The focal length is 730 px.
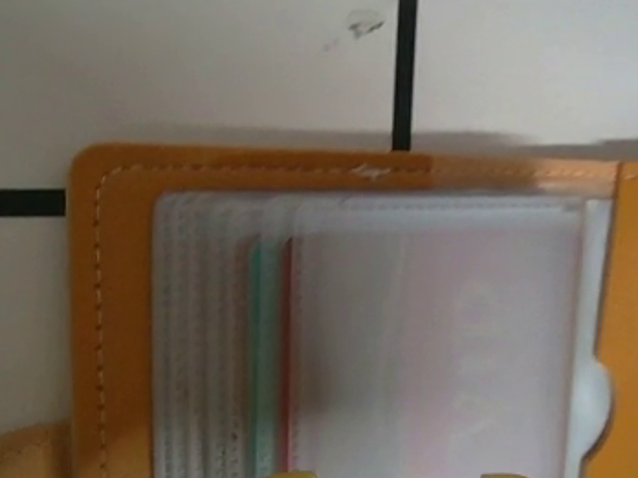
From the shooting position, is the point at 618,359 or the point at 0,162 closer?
the point at 0,162

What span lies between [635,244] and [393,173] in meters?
0.053

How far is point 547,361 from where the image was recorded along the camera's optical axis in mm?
124

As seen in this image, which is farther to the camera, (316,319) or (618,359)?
(618,359)

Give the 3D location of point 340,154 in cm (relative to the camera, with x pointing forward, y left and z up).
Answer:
(12.0, -0.4, 1.4)

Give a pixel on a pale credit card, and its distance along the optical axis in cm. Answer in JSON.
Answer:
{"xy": [429, 332], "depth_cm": 11.2}

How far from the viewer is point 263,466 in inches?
4.23

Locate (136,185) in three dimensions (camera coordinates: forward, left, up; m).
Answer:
(0.106, 0.026, 0.008)

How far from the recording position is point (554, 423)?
0.416 ft

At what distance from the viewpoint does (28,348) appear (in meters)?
0.108

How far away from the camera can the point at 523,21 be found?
0.431ft

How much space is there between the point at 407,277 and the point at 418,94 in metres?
0.035

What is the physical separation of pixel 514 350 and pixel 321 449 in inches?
1.43

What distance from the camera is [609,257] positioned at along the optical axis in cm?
14.0

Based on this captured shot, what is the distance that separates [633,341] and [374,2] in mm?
84

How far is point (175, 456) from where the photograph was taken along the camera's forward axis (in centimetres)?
10.9

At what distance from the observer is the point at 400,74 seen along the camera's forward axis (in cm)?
12.3
